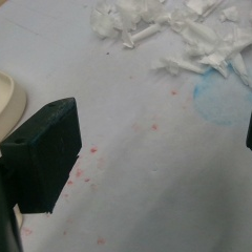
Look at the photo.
Operator: What's the z-distance of the faint blue stain located at [224, 103] from the camera?
[a] 5.5 in [b] 16.0 in [c] 3.2 in [d] 9.4 in
Robot: [a]
Operator: Between the scraps located at [203, 36] and the faint blue stain located at [224, 103], what's the distance?
[a] 2.4 in [b] 1.2 in [c] 4.8 in [d] 0.6 in
Robot: [a]
Operator: Looking at this photo, is point [104, 222] farther from the camera than point [228, 15]?
[a] Yes [b] No
Robot: [b]
Operator: which is nearer, point [125, 11] or point [183, 73]
[a] point [183, 73] [b] point [125, 11]
Robot: [a]
Operator: How far is the scraps located at [203, 36] from where the picture was taken?
[a] 13.0 in [b] 25.7 in [c] 3.3 in [d] 6.6 in
Robot: [d]
Operator: depth from camera for point [154, 103]
[a] 1.6 in [b] 4.0 in [c] 2.5 in [d] 6.4 in
Robot: [d]
Operator: Depth check: which is nearer the camera, point [60, 216] or point [214, 169]?
[a] point [214, 169] [b] point [60, 216]
Robot: [a]
Operator: In three-dimensional space, how far apart are point [154, 103] and point [214, 169]?
[a] 2.5 in [b] 10.3 in [c] 5.1 in
Robot: [a]
